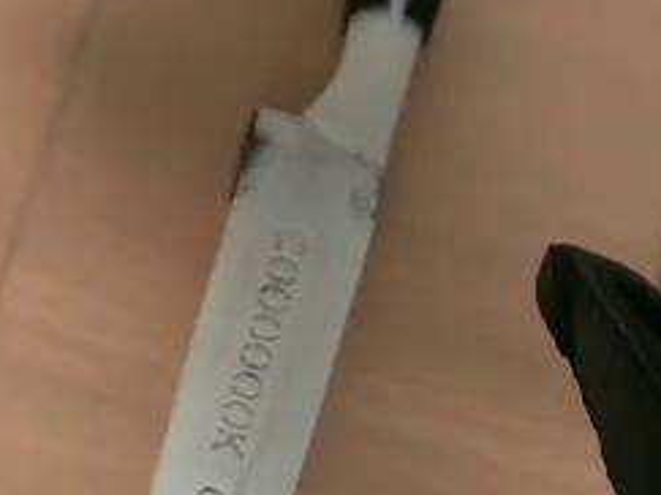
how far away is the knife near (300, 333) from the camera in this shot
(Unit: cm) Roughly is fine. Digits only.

29

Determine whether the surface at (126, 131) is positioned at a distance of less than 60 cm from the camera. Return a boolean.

True

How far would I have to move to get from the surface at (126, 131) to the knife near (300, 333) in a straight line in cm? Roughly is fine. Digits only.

10

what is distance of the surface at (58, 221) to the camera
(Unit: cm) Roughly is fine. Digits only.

31

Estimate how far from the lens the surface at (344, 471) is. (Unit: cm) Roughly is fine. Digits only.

30

